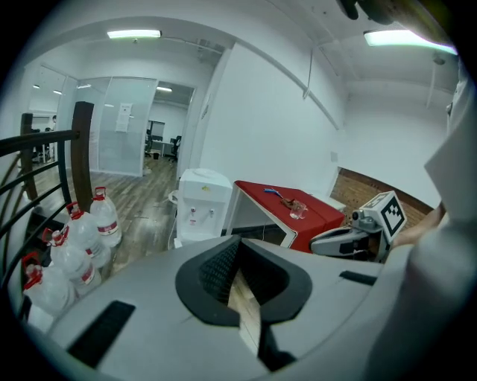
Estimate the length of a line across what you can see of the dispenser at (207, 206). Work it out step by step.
True span ≈ 29.4 cm
Edge pixels: (177, 206), (228, 206)
Apparent span = 228 - 177 = 51 px
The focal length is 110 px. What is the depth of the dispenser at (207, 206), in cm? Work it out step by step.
Depth = focal length * true span / apparent span = 110 * 29.4 / 51 = 63.4 cm
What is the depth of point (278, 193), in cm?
103.1
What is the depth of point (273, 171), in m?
1.31
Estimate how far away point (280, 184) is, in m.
1.44
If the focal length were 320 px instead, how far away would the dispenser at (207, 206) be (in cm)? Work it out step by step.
Depth = focal length * true span / apparent span = 320 * 29.4 / 51 = 184.5 cm
